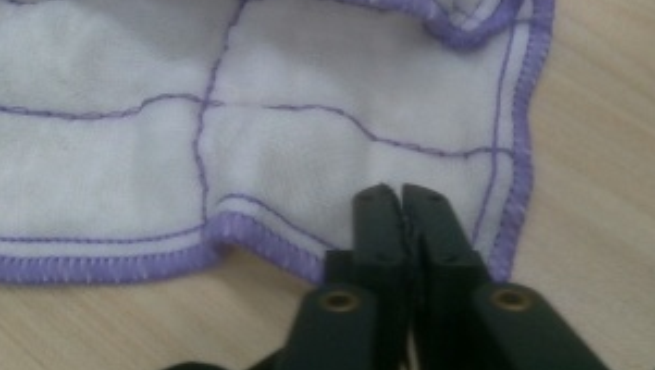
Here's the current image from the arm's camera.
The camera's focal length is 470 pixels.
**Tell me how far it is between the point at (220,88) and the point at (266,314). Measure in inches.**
About 2 in apart.

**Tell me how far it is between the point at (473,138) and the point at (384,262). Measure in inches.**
About 2 in apart.

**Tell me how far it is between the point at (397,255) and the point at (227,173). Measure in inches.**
About 2 in apart.

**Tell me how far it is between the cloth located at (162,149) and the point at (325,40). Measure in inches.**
About 2 in apart.

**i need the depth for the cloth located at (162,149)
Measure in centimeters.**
I'd say 11 cm.

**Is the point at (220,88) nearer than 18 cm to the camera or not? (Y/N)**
Y

